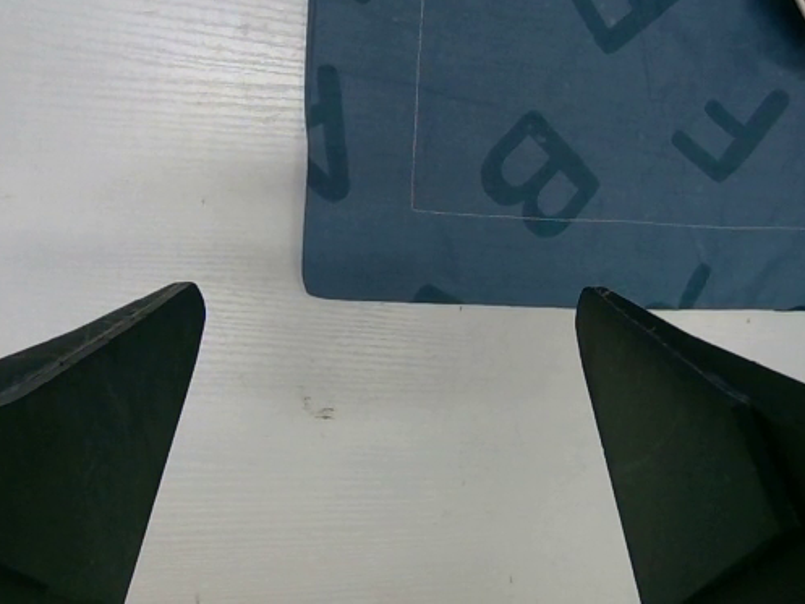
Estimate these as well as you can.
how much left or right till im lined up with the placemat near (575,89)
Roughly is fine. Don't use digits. Eight centimetres to the right
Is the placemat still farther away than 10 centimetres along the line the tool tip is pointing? Yes
